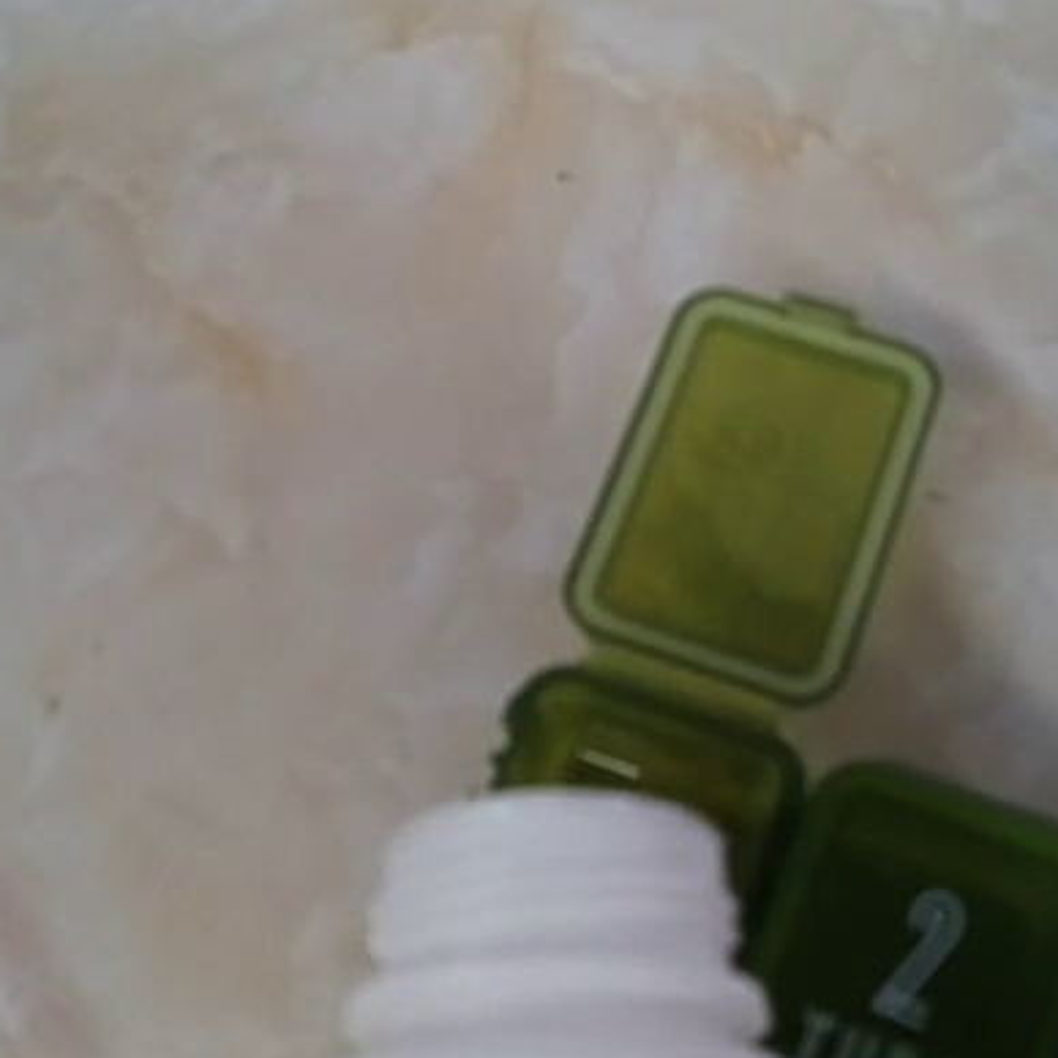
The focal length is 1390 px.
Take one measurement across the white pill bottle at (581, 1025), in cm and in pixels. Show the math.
Real size ≈ 2.7 cm
Edge pixels: (344, 1025), (767, 1025)
Size in the image = 767 − 344 = 423 px
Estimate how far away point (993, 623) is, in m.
0.148
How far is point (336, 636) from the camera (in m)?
0.159
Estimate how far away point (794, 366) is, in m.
0.141
